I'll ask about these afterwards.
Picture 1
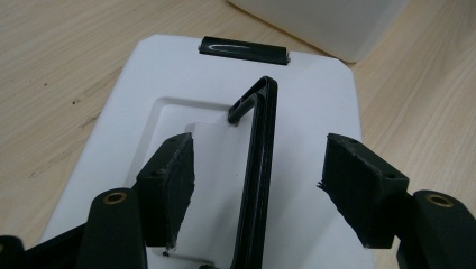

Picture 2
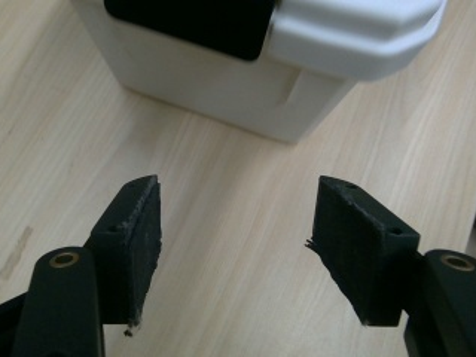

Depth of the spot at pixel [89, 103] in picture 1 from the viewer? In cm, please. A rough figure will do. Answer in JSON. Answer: {"value_cm": 20}
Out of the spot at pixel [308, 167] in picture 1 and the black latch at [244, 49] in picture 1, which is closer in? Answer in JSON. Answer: {"value": "spot at pixel [308, 167] in picture 1"}
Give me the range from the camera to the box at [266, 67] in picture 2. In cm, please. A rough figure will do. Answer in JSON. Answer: {"value_cm": 16}
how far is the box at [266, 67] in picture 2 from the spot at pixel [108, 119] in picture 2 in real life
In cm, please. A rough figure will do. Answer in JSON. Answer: {"value_cm": 14}
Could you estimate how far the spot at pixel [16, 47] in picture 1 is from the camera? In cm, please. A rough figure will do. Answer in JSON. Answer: {"value_cm": 22}
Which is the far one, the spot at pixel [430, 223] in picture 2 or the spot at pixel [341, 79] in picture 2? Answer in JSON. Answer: {"value": "spot at pixel [430, 223] in picture 2"}
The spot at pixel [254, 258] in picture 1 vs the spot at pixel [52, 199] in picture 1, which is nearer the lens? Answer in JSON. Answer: {"value": "spot at pixel [254, 258] in picture 1"}
